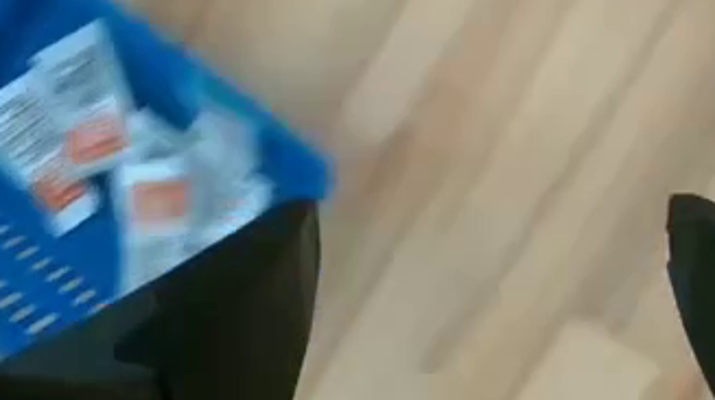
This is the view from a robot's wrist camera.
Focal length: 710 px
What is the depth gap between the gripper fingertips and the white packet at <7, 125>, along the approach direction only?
The white packet at <7, 125>: 6.3 in.
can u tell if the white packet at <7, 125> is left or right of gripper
For the white packet at <7, 125>, it's left.
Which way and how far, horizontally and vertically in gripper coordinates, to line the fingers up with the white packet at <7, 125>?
Go 7.0 in to the left and 1.8 in down.
